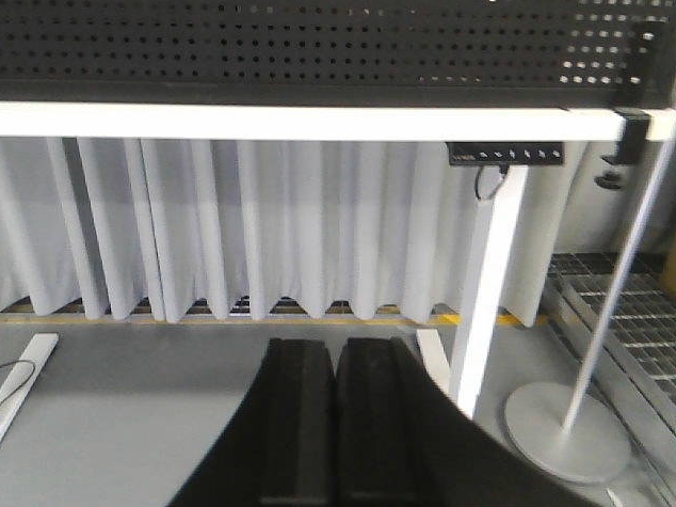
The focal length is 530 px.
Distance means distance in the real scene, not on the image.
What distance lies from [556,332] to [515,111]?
3.869 ft

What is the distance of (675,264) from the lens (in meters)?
1.417

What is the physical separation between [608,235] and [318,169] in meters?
1.041

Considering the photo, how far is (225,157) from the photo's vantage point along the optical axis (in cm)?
134.8

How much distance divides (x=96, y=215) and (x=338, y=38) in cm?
103.9

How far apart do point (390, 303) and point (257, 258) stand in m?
0.449

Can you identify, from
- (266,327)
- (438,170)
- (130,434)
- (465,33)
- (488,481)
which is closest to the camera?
(488,481)

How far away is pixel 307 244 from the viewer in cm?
146.9

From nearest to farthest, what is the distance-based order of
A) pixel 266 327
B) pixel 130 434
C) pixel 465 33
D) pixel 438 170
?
1. pixel 465 33
2. pixel 130 434
3. pixel 438 170
4. pixel 266 327

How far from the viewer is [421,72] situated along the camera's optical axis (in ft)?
1.870

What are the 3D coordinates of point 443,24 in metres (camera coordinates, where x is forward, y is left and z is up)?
(0.545, -0.109, 0.239)

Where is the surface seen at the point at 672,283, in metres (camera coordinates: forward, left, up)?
(1.437, -0.900, -0.080)

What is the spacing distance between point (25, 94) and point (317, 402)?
0.600 m

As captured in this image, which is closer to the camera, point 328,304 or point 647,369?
point 647,369

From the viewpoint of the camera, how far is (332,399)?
91 mm

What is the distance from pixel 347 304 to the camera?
1.646 meters

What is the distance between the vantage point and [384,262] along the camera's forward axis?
5.049ft

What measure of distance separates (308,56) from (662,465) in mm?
1163

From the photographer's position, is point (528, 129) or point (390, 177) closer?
point (528, 129)

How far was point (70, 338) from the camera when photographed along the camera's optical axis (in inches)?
59.48

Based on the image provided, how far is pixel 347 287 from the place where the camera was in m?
1.594

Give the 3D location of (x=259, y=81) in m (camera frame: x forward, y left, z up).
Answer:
(0.561, 0.084, 0.185)

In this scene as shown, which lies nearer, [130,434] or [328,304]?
[130,434]
